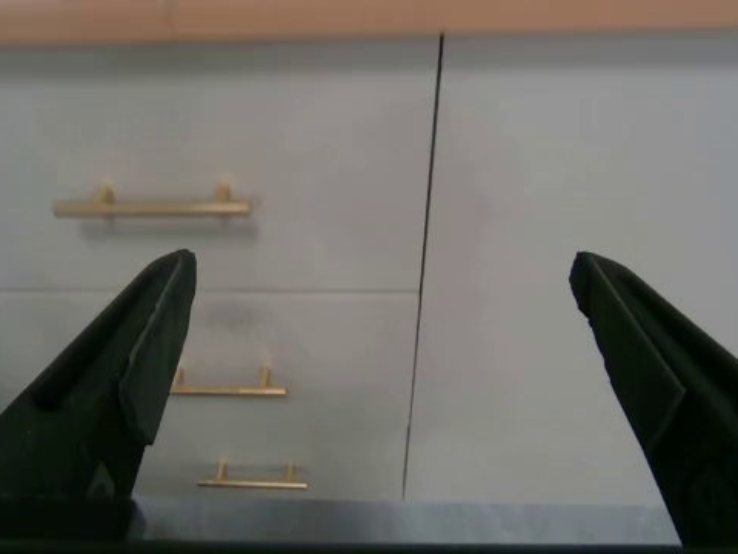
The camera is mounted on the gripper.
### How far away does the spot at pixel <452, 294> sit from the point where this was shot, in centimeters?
Around 43.7 cm.

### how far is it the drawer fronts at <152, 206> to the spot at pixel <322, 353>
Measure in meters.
Around 0.226 m.

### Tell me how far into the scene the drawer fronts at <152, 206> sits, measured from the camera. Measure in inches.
Around 13.5 in.

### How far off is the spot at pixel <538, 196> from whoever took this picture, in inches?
Around 14.0 in.

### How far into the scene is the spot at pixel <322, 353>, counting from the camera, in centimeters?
Around 50.1 cm.

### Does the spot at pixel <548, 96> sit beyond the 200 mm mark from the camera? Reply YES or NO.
YES.

